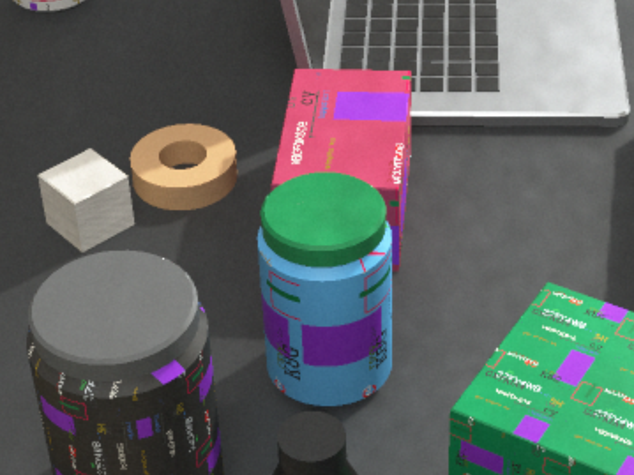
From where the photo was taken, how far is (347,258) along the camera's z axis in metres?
0.82

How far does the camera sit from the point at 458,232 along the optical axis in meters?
1.01

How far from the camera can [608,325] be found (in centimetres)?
79.4

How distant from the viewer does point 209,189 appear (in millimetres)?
1029

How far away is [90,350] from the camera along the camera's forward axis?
74.1 centimetres

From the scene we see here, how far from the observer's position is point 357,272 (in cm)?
82.9

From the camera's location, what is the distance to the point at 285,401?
897 millimetres

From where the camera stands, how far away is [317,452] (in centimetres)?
68.5
